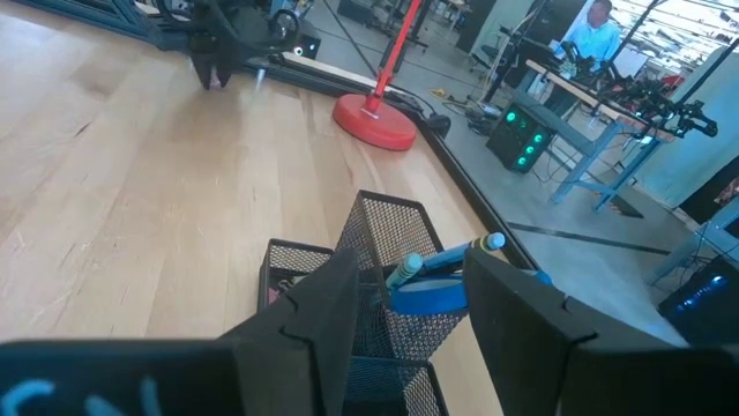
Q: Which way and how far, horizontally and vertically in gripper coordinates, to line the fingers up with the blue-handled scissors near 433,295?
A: 1.7 centimeters to the right / 3.7 centimeters down.
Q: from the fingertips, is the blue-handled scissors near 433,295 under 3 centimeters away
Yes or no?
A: No.
